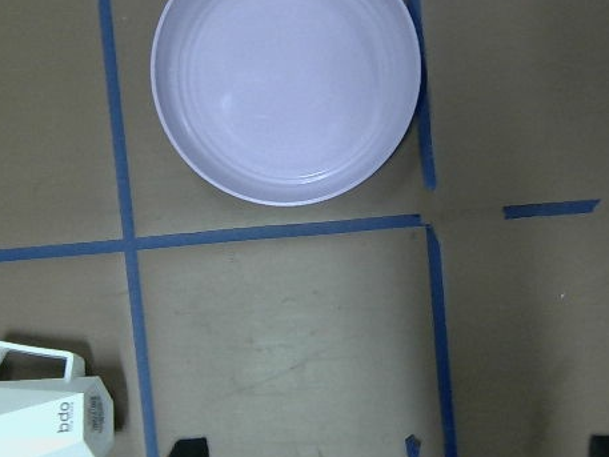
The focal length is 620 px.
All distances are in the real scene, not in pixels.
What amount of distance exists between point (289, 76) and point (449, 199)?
0.513 feet

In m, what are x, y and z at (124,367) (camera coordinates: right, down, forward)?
(-0.144, 0.112, 0.513)

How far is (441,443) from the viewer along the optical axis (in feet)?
1.60

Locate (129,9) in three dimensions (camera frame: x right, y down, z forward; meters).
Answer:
(-0.136, -0.171, 0.492)

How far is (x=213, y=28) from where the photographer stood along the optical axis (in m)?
0.48

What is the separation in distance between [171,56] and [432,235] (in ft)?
0.80

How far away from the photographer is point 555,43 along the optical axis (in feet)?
1.50

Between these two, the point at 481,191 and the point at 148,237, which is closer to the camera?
the point at 481,191

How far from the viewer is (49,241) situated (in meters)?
0.51

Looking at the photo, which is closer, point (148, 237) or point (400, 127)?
point (400, 127)

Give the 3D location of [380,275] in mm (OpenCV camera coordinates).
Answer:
(60, 37, 484)

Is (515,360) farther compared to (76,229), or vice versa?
(76,229)

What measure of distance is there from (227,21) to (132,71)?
0.278ft

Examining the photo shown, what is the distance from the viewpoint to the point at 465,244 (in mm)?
475

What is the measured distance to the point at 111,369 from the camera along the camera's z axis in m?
0.51

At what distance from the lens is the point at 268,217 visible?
491 millimetres

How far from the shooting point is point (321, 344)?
49.4 cm

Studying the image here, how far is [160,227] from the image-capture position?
50.1 cm

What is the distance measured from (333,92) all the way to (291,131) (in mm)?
44

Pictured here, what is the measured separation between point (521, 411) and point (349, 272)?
0.577 feet

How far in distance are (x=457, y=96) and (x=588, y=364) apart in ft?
0.77
